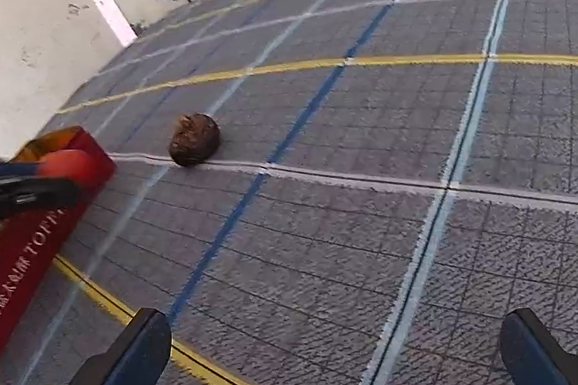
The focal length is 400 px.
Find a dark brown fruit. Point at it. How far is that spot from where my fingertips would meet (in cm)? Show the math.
Where the fingertips would meet: pixel (339, 306), depth ≈ 12.9 cm
Dark brown fruit: pixel (198, 137), depth ≈ 25.0 cm
Forward = object depth − fingertip depth = 25.0 − 12.9 = 12.1 cm
Right of the fingertips ≈ -9.1 cm
Down from the fingertips ≈ -7.5 cm
Straight-line distance = √(forward² + right² + down²) = √(12.1² + (-9.1)² + (-7.5)²) = 16.9 cm
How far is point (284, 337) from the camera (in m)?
0.148
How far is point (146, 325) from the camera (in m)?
0.096
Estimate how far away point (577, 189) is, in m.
0.143
